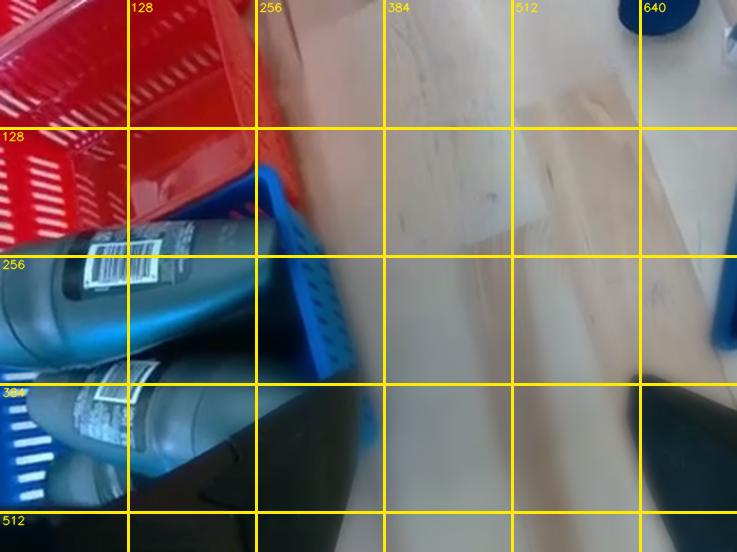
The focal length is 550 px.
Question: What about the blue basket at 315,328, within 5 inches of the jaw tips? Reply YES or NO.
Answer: YES.

